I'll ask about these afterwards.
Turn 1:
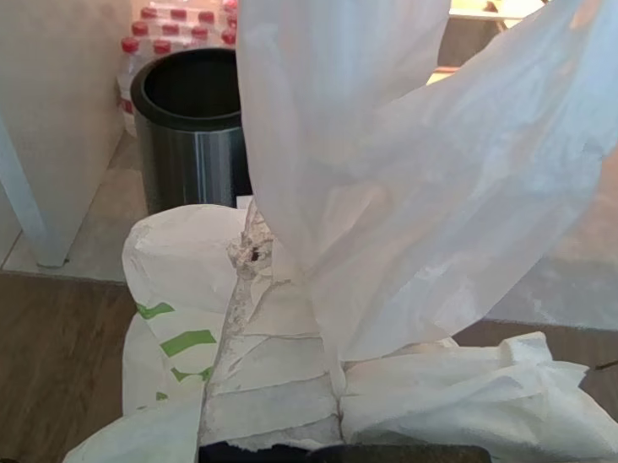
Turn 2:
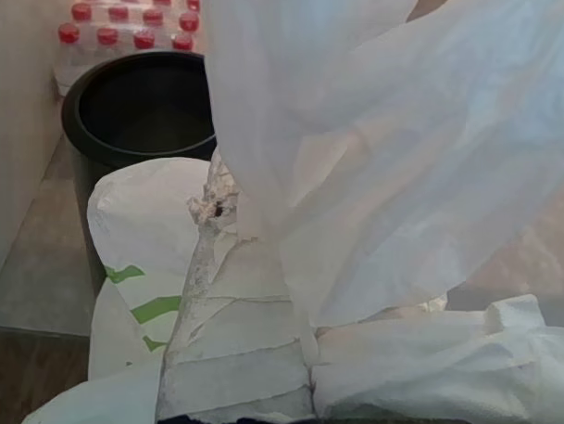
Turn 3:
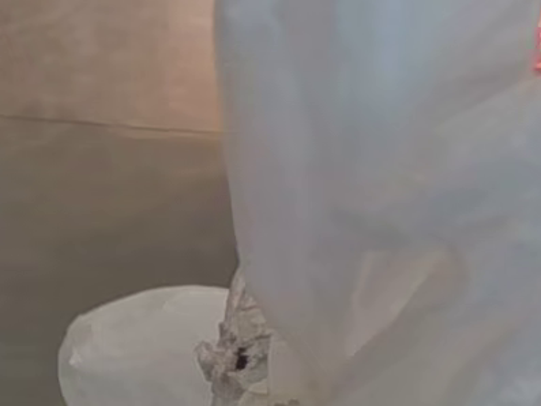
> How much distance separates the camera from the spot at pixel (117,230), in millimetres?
around 1107 mm
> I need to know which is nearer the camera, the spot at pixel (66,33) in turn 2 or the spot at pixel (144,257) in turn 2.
the spot at pixel (144,257) in turn 2
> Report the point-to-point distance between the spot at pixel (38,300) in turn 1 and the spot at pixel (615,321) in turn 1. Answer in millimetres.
around 932 mm
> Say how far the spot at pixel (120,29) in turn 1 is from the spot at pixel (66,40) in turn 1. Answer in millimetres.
around 236 mm
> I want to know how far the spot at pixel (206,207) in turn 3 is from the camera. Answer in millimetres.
around 1146 mm
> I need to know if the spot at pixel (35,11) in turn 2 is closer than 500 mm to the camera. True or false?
false
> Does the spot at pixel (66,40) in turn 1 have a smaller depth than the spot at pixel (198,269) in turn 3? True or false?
true
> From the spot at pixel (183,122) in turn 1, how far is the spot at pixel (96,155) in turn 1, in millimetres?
around 395 mm
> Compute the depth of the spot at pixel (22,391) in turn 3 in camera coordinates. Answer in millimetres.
around 907 mm
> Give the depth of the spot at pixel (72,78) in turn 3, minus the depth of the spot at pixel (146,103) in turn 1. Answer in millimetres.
664 mm
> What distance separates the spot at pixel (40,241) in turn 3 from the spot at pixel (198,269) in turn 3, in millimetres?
around 200 mm
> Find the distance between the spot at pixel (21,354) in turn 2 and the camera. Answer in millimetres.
around 771 mm
